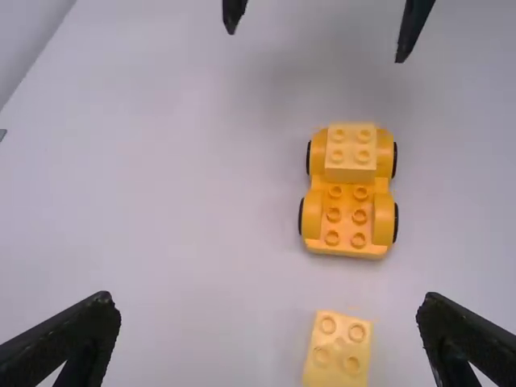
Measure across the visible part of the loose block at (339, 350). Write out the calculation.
True size ≈ 3.2 cm
Endpoints: (308, 347), (369, 353)
Apparent size = √((369 - 308)² + (353 - 347)²) = 61 px
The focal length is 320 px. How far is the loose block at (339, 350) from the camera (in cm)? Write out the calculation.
Depth = focal length × true size / apparent size = 320 × 3.2 / 61 = 16.8 cm
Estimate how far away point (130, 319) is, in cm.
22.0
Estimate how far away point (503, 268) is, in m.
0.189
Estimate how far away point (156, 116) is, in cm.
31.1
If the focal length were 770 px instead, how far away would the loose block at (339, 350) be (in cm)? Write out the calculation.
Depth = focal length × true size / apparent size = 770 × 3.2 / 61 = 40.4 cm
